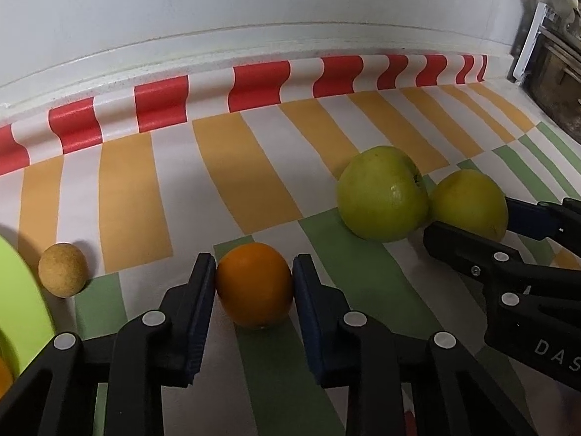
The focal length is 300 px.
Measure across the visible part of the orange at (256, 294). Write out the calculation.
True span ~ 3.4 cm
Opposite edges: (247, 242), (262, 328)
Span in pixels = sqrt((262 - 247)**2 + (328 - 242)**2) = 87 px
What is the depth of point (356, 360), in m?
0.064
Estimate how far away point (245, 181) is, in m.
0.185
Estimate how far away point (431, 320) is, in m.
0.124
